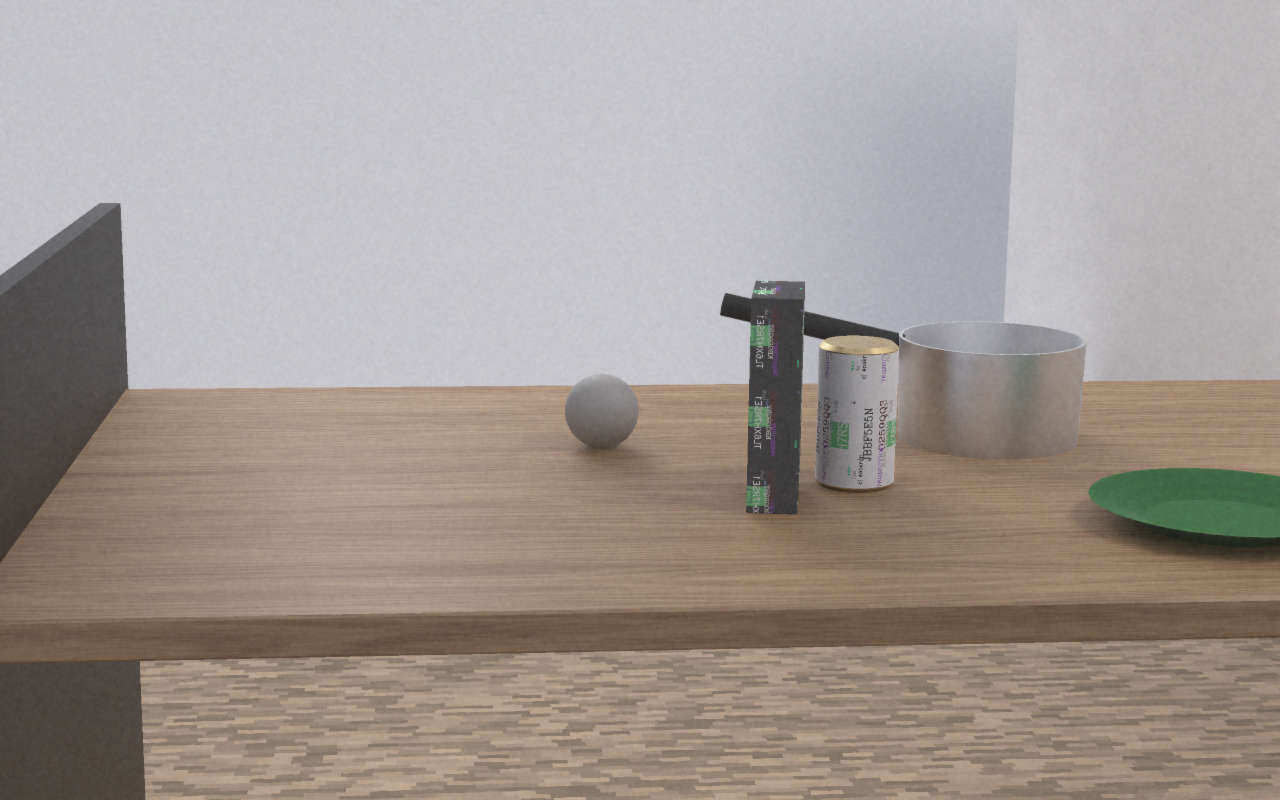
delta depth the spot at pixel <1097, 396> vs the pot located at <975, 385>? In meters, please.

0.28 m.

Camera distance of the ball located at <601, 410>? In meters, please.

1.81 m.

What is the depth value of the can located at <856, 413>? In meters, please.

1.68 m.

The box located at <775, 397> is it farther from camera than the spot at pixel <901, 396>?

No.

